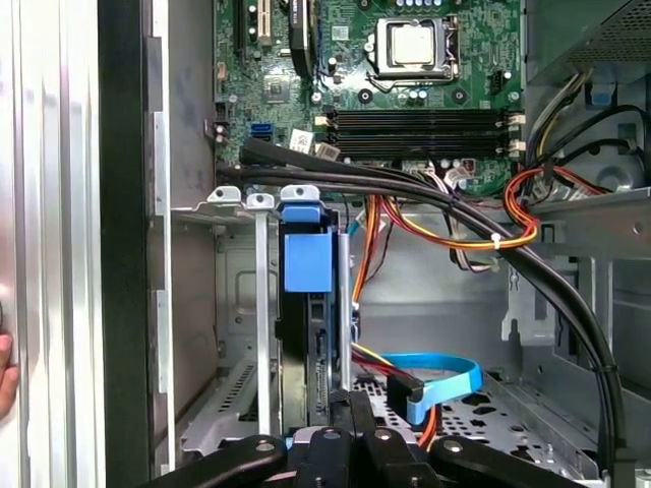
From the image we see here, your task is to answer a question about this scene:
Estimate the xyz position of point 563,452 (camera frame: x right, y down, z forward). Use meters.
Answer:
(0.126, 0.108, 0.211)

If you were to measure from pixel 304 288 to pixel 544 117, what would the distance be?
0.255 meters

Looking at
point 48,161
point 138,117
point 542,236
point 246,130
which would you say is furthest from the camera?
point 48,161

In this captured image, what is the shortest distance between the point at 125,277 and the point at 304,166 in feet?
0.419

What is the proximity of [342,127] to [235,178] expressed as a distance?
9.6cm

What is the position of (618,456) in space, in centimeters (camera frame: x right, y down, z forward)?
(12.5, 8.9, 17.0)

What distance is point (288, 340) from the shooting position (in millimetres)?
185

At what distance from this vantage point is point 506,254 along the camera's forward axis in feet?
0.806

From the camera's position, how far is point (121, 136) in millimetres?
165

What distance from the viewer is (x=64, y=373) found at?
34.7cm

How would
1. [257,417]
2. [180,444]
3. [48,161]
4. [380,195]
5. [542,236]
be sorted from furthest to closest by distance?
[48,161], [542,236], [380,195], [257,417], [180,444]

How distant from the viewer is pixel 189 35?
275 millimetres

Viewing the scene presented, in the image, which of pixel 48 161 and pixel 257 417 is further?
pixel 48 161

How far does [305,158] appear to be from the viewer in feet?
0.821

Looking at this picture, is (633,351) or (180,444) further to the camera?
(633,351)

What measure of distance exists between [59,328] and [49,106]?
0.193 m

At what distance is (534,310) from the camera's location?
28.0cm

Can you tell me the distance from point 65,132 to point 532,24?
15.82 inches

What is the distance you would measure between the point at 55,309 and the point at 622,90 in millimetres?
514

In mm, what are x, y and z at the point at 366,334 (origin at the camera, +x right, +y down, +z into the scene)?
(34, 73, 340)

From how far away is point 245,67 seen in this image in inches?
12.57

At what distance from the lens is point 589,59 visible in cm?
28.4

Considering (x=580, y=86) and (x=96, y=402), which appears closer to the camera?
(x=580, y=86)
